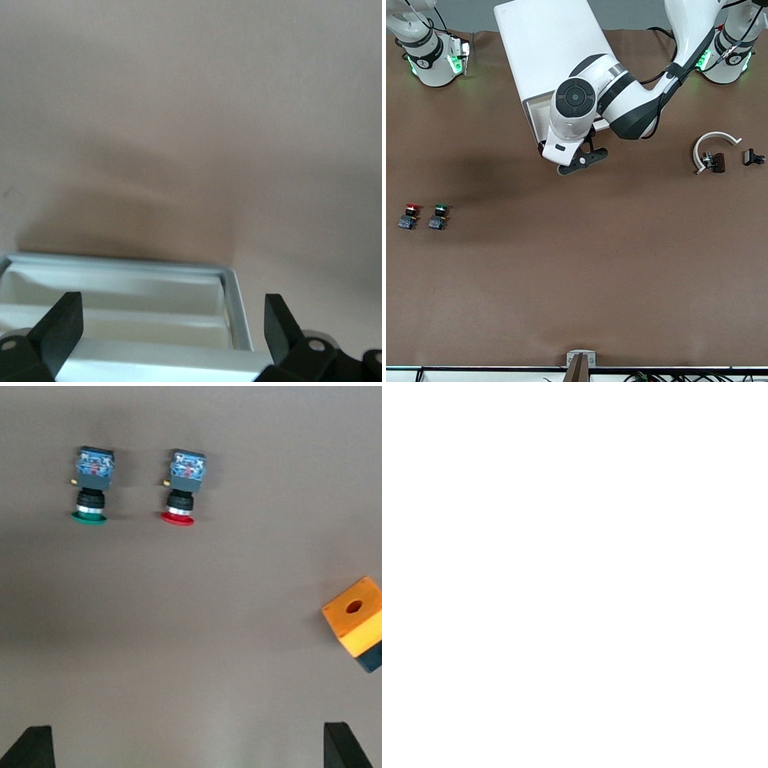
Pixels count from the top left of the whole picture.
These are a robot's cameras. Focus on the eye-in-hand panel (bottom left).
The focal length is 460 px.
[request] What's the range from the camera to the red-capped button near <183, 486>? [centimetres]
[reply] 48.5 centimetres, roughly.
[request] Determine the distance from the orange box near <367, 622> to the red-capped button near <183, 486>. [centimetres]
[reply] About 25.3 centimetres, straight-line.
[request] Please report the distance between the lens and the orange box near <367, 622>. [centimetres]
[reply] Roughly 50.3 centimetres.
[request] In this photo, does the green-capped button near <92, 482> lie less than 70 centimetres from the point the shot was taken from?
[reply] Yes.
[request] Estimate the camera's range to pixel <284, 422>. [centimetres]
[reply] Close to 48.4 centimetres.
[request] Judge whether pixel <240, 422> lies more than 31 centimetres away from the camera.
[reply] Yes.
